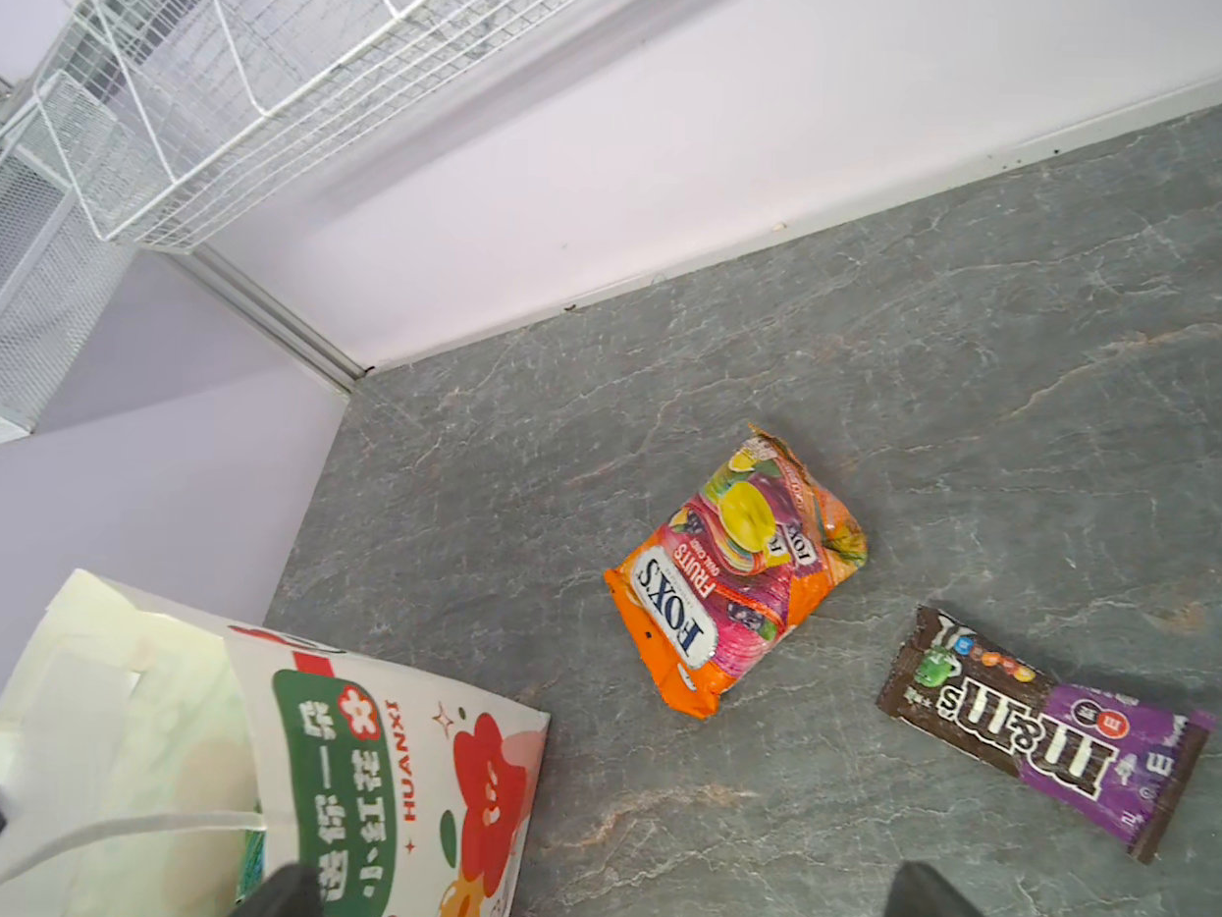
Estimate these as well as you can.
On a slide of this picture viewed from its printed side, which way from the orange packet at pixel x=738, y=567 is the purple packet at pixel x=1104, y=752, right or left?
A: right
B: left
A
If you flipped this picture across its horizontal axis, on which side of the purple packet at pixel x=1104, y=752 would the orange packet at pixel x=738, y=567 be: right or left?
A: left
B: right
A
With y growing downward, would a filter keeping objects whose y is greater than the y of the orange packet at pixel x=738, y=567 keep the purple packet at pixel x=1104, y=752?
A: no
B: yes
B
